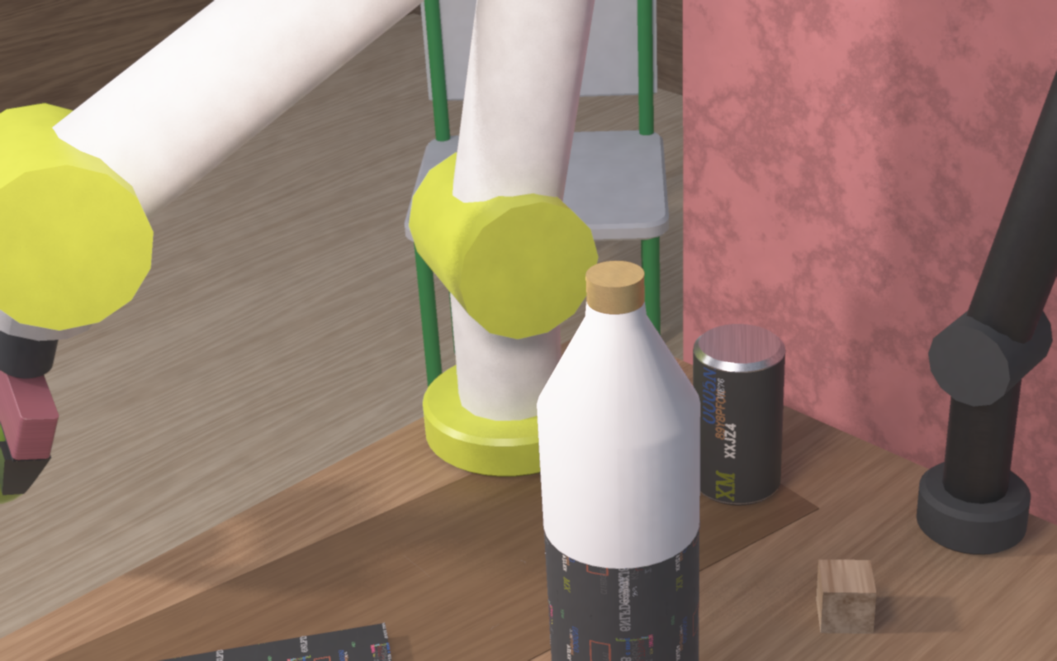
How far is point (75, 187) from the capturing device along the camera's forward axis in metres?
0.899

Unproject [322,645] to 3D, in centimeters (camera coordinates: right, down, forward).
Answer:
(-13.5, 20.6, 98.6)

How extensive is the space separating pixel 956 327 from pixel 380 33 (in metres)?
0.424

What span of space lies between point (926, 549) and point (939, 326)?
0.256 meters

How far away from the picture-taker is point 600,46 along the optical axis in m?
2.718

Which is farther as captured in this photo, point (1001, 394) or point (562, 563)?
point (1001, 394)

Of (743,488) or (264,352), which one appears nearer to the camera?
(743,488)

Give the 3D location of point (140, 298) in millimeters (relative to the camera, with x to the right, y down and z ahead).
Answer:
(-856, -70, 3323)

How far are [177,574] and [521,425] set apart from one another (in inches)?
11.00

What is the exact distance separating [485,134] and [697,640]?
396 mm

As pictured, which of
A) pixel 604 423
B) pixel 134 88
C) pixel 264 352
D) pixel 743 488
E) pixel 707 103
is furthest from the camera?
pixel 264 352

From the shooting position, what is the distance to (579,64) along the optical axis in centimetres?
106.6

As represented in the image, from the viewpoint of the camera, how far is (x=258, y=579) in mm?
1069

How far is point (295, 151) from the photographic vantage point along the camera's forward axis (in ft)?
13.246

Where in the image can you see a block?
[846, 596]

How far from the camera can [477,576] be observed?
1060mm

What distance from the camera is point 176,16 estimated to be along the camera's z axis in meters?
4.475

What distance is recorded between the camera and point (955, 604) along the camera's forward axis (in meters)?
1.010
